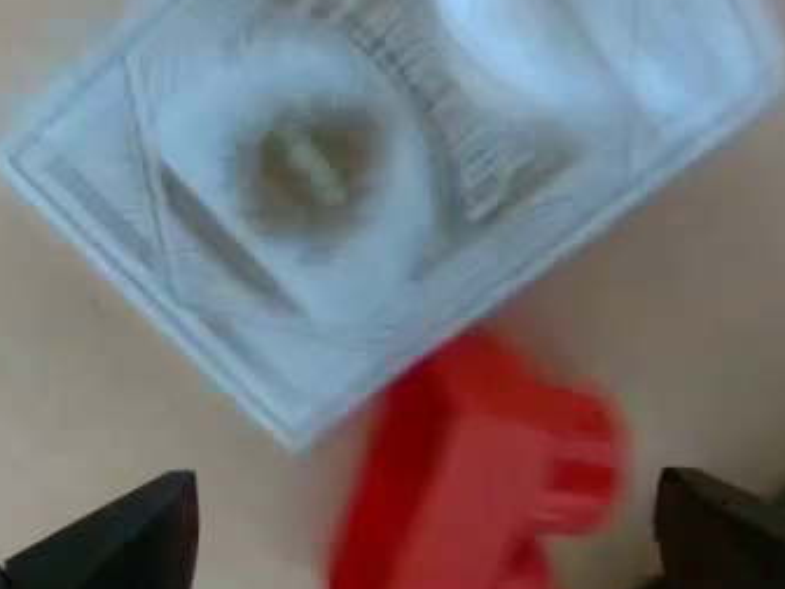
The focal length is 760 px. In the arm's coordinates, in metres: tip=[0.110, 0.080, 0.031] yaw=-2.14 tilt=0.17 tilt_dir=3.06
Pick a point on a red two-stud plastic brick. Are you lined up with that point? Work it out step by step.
Red two-stud plastic brick: at (496, 445)
Spot straight below the gripper: (392, 366)
Gap right in the image ≈ 0.015 m
Gap up in the image ≈ -0.006 m
Image right, in the arm's axes = (cos(yaw), sin(yaw)) = (cos(-2.14), sin(-2.14)) = (-0.539, -0.842)
Image up, in the arm's axes = (-sin(yaw), cos(yaw)) = (0.842, -0.539)
Move = gap right · image right + gap up · image up = 0.015 · (-0.539, -0.842) + (-0.006) · (0.842, -0.539) = (-0.013, -0.009) m
New position = tip + move = (0.110, 0.080) + (-0.013, -0.009) = (0.097, 0.071) m
Distance to move = √((-0.013)² + (-0.009)²) = 0.016 m
Lined up (within 0.02 m)? 0.016 < 0.02, so yes
